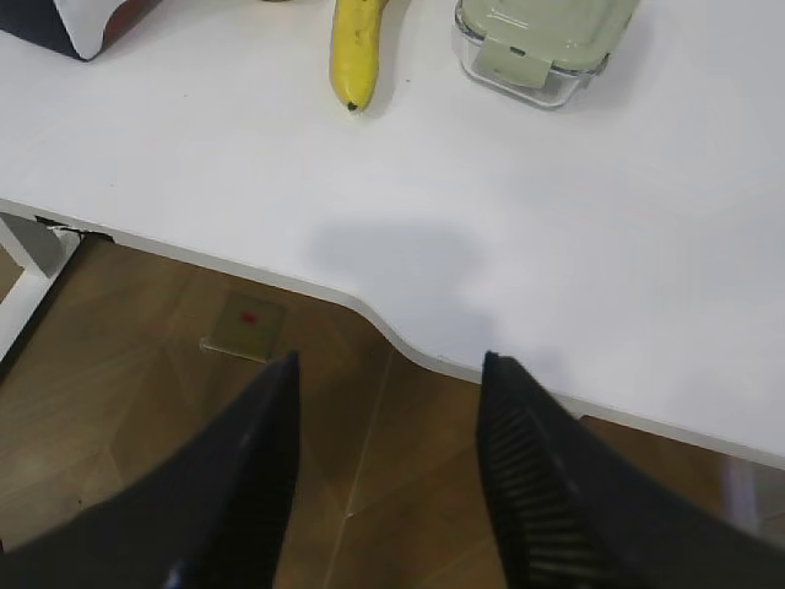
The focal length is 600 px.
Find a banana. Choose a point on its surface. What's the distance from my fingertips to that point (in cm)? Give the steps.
Where the fingertips would meet: at (389, 397), depth ~ 12.1 cm
Banana: at (358, 17), depth ~ 40.6 cm
Forward = object depth - fingertip depth = 40.6 - 12.1 = 28.5 cm
Right of the fingertips ~ -2.3 cm
Down from the fingertips ~ -19.6 cm
Total distance = sqrt(forward**2 + right**2 + down**2) = sqrt(28.5**2 + (-2.3)**2 + (-19.6)**2) = 34.7 cm
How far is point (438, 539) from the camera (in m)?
1.035
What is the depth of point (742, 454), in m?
0.323
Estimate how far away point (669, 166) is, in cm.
41.3
